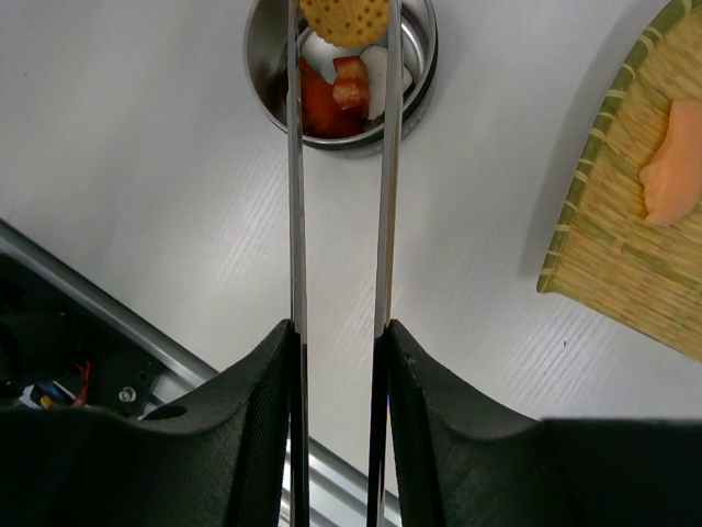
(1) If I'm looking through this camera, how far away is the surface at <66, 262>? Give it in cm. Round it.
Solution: approx. 38 centimeters
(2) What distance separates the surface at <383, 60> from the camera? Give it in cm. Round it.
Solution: approx. 28 centimeters
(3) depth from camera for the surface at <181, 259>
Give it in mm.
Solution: approx. 357 millimeters
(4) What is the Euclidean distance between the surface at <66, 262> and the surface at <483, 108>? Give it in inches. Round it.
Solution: approx. 15 inches
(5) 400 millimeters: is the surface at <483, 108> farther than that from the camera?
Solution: no
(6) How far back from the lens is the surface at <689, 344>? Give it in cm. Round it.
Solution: approx. 26 centimeters
